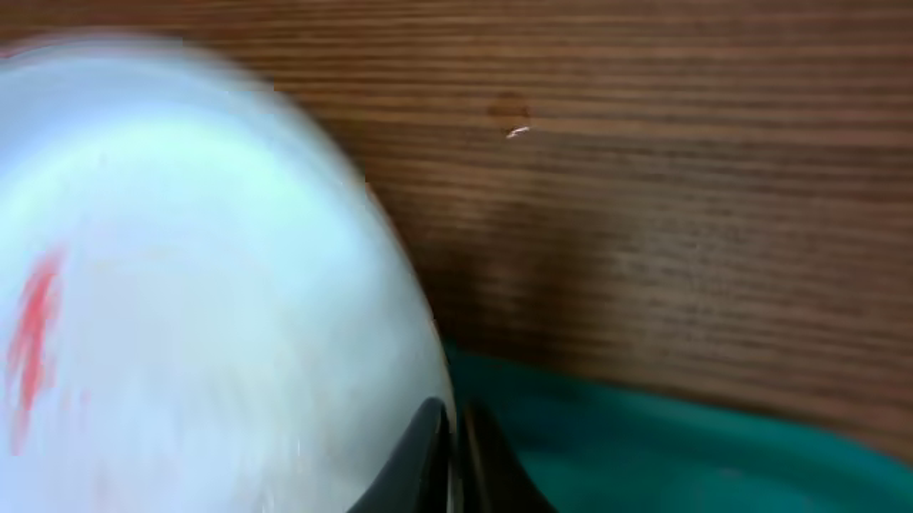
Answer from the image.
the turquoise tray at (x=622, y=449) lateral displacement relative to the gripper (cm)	4.0 right
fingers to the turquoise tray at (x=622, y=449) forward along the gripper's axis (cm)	0.8
